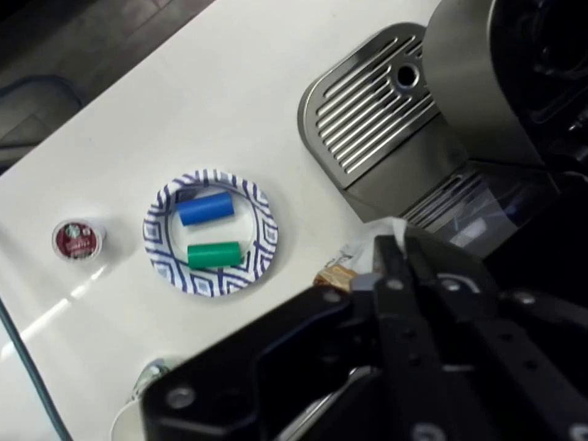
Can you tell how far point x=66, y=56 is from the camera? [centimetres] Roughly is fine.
129
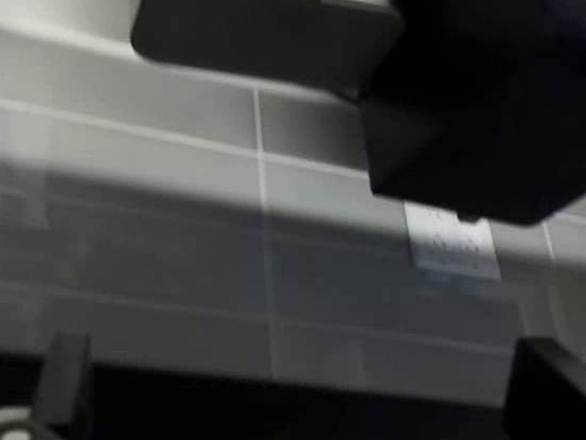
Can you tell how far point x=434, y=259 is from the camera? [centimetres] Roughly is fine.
95
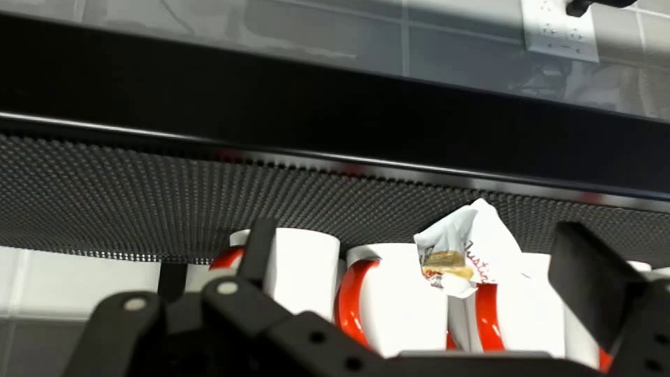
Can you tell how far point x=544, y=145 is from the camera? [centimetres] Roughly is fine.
27
